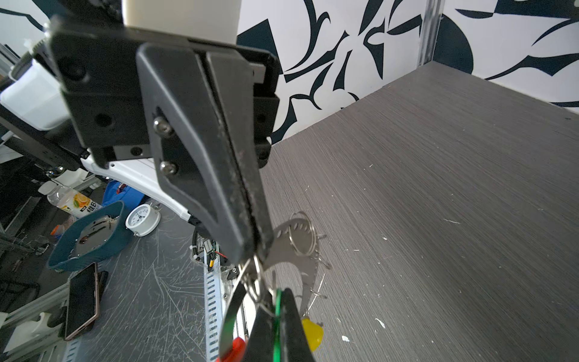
Q1. please estimate depth for the spot at pixel (476, 155)
A1. approx. 0.422 m

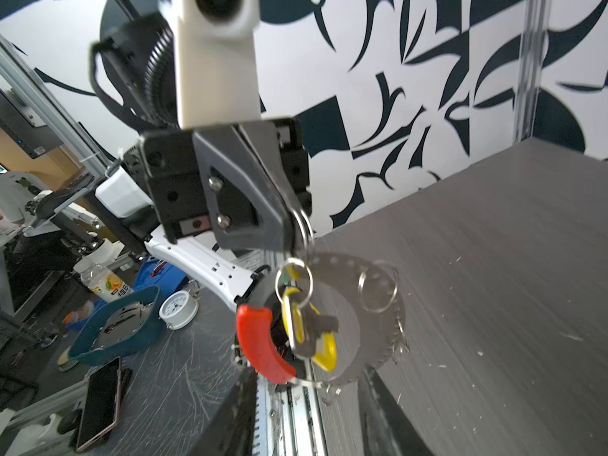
Q2. please estimate depth for the spot at pixel (392, 385)
A2. approx. 0.393 m

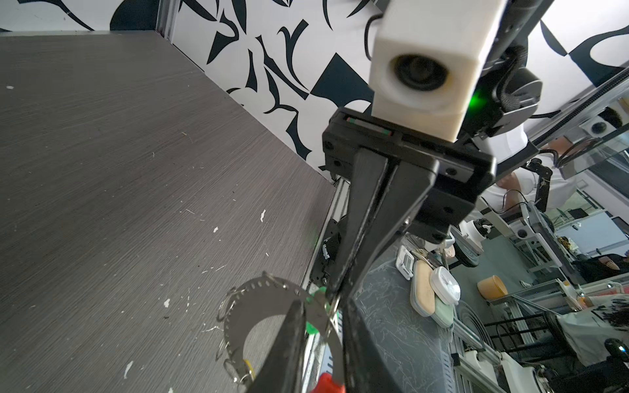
Q3. please estimate depth for the spot at pixel (428, 288)
A3. approx. 0.679 m

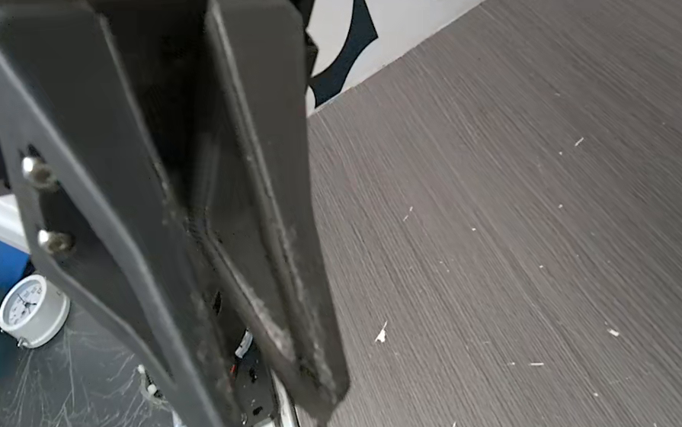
Q4. please estimate depth for the spot at pixel (486, 95)
A4. approx. 0.586 m

